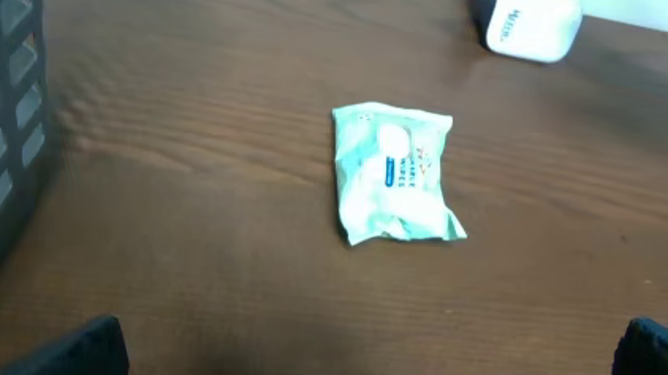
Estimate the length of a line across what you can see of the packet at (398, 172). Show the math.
Real span ≈ 6.2 cm
Endpoints: (336, 177), (438, 169)
Apparent span = sqrt((438 - 336)^2 + (177 - 169)^2) = 102 px
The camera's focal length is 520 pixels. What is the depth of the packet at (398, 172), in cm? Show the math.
Depth = focal length * real span / apparent span = 520 * 6.2 / 102 = 31.6 cm
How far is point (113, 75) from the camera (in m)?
0.35
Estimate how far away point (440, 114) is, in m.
0.41
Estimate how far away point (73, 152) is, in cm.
29.2
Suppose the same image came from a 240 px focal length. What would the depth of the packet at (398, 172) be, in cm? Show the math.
Depth = focal length * real span / apparent span = 240 * 6.2 / 102 = 14.6 cm
